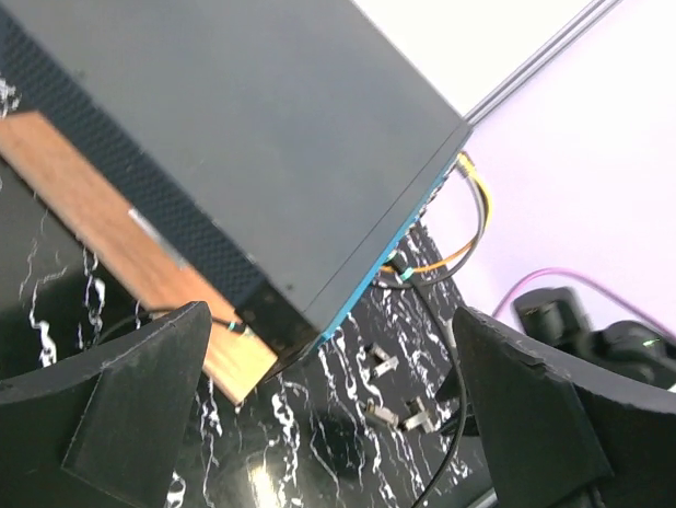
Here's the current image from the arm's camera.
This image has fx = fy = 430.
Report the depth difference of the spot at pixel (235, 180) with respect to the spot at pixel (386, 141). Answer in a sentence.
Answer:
That's about -5.7 inches.
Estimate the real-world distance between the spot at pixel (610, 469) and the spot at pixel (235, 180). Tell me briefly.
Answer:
Just about 8.7 inches.
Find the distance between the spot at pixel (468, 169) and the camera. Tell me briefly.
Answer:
About 20.5 inches.
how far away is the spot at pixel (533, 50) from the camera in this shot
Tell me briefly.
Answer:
Maybe 36.9 inches.
